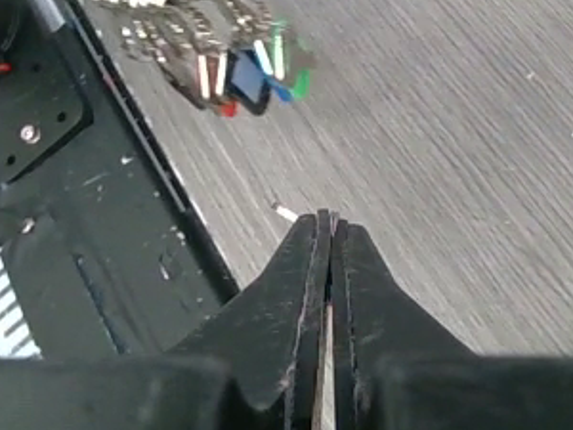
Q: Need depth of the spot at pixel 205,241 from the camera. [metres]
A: 0.400 m
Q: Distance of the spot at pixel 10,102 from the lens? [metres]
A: 0.451 m
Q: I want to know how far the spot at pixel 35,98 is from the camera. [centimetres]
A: 44.4 cm
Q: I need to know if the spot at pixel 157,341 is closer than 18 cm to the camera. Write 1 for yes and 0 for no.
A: 0
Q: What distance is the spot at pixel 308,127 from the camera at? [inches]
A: 14.9 in
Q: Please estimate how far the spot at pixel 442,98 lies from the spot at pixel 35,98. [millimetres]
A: 240 mm
